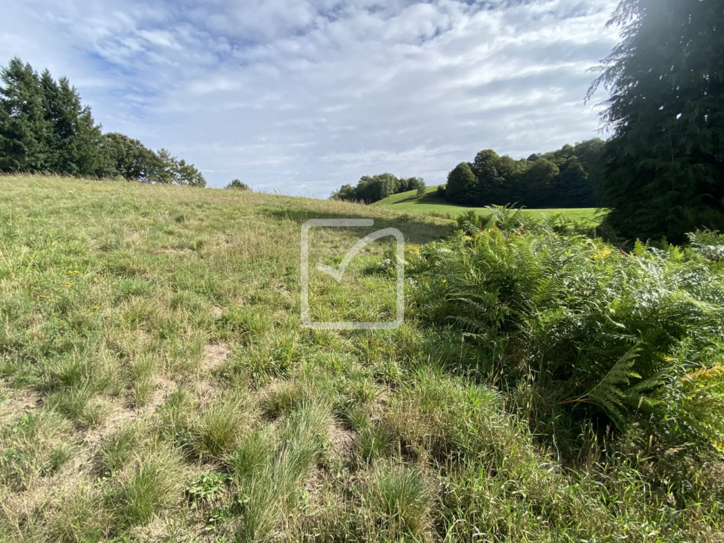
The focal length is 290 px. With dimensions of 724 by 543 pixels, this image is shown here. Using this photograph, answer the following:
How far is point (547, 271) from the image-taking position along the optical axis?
284 cm

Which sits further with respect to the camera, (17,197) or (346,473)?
(17,197)

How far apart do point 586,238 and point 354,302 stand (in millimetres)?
3557

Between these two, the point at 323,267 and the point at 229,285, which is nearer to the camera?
the point at 229,285

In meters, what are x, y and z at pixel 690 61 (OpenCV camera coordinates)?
(7.93, -5.09, 7.34)

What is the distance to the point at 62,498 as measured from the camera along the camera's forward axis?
1.23 m

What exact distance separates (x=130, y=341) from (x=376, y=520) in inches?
90.8

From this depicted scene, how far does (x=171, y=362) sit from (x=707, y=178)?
36.6ft

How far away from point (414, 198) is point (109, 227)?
44.3 m

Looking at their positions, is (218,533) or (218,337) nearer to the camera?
(218,533)

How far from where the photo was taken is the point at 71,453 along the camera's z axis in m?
1.46

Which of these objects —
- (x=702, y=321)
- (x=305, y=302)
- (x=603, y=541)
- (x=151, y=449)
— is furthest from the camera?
(x=305, y=302)

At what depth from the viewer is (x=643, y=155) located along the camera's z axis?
802 cm

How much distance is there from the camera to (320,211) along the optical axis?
33.8 feet

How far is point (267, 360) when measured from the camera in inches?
92.9

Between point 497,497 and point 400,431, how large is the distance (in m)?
0.55

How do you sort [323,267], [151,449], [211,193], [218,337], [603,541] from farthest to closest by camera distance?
[211,193] → [323,267] → [218,337] → [151,449] → [603,541]

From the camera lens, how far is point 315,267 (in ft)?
15.7

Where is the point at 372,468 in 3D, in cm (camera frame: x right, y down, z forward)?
(5, 105, 155)

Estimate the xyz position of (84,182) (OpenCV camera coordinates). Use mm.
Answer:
(-11302, -3605, 11480)

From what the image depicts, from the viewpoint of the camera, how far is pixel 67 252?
13.2 feet

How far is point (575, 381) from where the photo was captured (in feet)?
7.22

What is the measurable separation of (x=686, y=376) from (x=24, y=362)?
4191 mm
